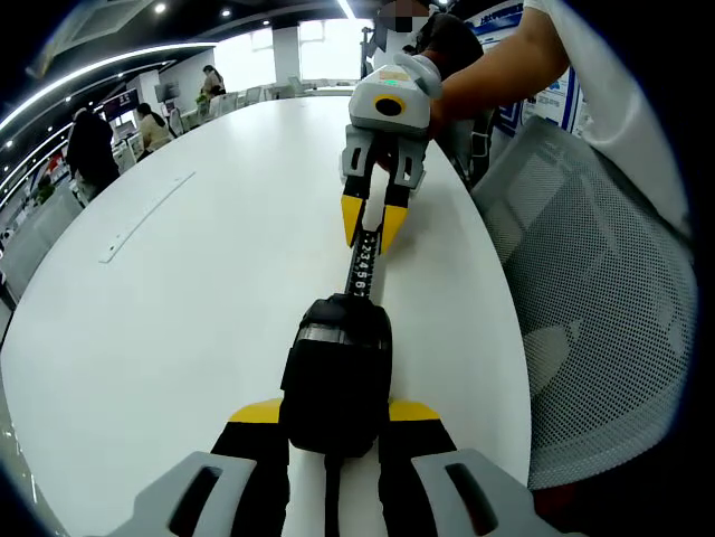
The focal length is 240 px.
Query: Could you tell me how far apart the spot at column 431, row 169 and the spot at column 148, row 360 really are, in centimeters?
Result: 53.2 centimeters.
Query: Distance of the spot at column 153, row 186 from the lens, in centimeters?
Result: 41.0 centimeters.
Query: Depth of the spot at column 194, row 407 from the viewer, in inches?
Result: 5.5 inches.
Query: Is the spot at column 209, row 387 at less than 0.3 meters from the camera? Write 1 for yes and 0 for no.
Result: 1
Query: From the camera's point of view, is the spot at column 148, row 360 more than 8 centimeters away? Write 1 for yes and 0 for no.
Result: 1
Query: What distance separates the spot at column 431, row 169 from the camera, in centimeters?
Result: 41.2 centimeters.
